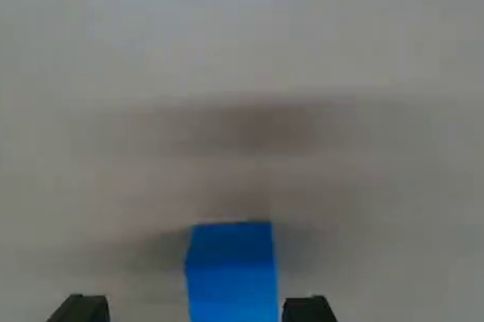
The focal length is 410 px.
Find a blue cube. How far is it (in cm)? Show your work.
Location: (232, 271)
Edges: (187, 280), (276, 277)
Apparent size = √((276 − 187)² + (280 − 277)²) = 89 px
Real size ≈ 4.8 cm
Depth = focal length × real size / apparent size = 410 × 4.8 / 89 = 22.1 cm
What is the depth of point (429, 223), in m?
0.255
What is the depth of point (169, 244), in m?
0.265
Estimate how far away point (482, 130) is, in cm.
23.3
